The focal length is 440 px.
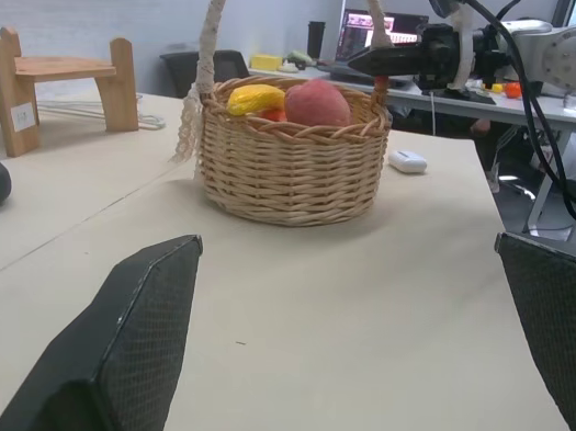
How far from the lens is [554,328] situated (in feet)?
0.255

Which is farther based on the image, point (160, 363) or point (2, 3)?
point (2, 3)

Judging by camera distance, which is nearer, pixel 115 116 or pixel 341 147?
pixel 341 147

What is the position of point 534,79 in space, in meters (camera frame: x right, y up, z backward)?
(0.237, 0.131, -0.406)

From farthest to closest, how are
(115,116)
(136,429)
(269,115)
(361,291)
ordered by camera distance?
(115,116) > (269,115) > (361,291) > (136,429)

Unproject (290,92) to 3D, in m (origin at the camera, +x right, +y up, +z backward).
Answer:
(0.002, 0.126, -0.443)

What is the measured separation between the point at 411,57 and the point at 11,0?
0.641m

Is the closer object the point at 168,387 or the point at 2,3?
the point at 168,387

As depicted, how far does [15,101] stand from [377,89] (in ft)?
1.367

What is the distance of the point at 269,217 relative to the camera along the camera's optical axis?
398 millimetres

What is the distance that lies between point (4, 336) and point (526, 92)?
1.511ft

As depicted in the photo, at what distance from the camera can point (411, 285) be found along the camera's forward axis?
0.338 m

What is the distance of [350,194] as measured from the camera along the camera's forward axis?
40.5 cm

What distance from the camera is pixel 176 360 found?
0.082 metres

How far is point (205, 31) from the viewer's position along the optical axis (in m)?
0.374

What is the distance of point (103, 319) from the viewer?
0.210 ft

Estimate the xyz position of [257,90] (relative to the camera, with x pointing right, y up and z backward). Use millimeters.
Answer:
(-31, 125, -434)

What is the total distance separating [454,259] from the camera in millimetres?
380

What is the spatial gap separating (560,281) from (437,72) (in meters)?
0.374

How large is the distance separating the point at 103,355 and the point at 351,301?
0.269 m

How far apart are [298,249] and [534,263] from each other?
0.940 feet

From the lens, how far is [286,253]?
0.359 meters

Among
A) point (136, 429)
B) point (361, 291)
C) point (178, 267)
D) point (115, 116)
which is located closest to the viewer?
point (136, 429)
